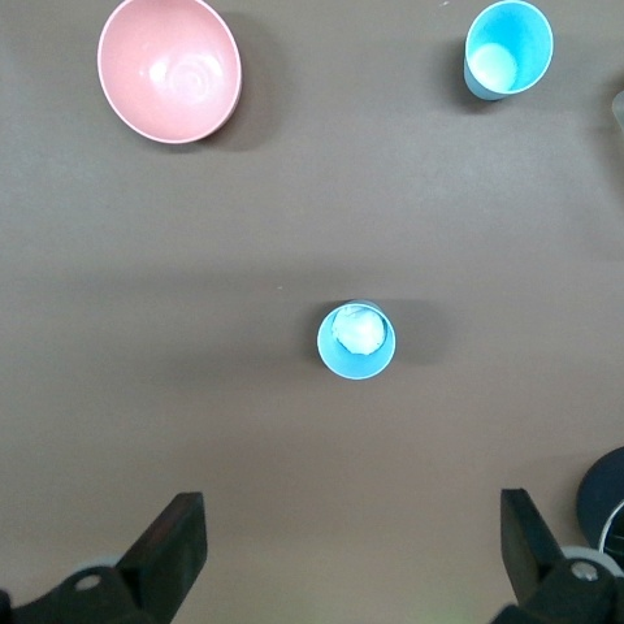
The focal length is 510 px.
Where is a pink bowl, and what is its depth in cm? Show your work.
Location: (169, 59)
Endpoints: (99, 71), (241, 71)
Apparent size = 241 - 99 = 142 px
Real size: about 13.2 cm
Distance from the camera = focal length * real size / apparent size = 510 * 13.2 / 142 = 47.4 cm
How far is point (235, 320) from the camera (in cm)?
57.4
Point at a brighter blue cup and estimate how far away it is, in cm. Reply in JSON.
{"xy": [510, 35], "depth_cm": 48.6}
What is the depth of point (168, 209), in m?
0.547
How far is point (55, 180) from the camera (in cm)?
54.2
